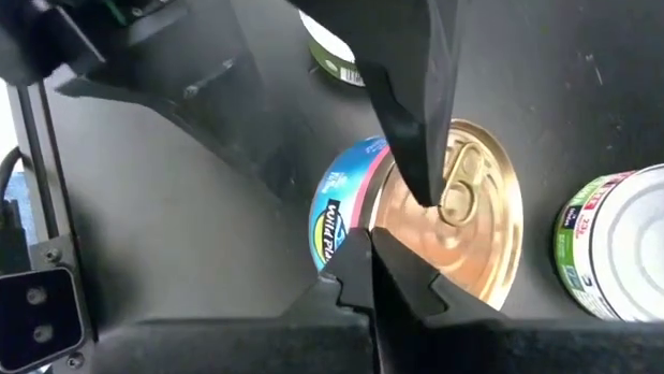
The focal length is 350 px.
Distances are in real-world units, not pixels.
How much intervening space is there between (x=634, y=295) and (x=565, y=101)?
0.109 metres

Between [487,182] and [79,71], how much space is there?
135 millimetres

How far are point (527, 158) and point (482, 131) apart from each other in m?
0.095

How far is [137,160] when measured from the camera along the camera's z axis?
209mm

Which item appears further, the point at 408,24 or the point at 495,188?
the point at 495,188

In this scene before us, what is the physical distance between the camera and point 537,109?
0.664 feet

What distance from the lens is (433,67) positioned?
71 mm

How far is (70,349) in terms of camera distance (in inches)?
7.00

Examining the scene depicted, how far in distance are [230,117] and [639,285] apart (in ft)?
0.629

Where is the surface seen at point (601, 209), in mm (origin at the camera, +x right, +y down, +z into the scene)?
(128, 10, 163)

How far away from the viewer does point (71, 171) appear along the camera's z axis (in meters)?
0.210

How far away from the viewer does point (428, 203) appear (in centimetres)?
10.0

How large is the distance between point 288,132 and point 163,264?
10.5cm

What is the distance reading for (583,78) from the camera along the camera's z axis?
0.203 metres

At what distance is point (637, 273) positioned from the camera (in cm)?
15.9

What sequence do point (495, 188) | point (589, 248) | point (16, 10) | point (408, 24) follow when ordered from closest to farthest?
1. point (408, 24)
2. point (16, 10)
3. point (495, 188)
4. point (589, 248)

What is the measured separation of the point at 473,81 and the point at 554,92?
47 mm

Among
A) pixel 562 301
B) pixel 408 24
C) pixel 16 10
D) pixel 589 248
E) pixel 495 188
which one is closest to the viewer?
pixel 408 24

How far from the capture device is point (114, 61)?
90 mm

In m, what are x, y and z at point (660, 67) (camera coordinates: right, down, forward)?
(0.193, -0.070, 0.202)

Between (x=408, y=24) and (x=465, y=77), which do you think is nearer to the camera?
(x=408, y=24)

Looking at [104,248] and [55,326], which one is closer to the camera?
[55,326]

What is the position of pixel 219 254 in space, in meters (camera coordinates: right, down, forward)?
(-0.065, 0.039, 0.200)
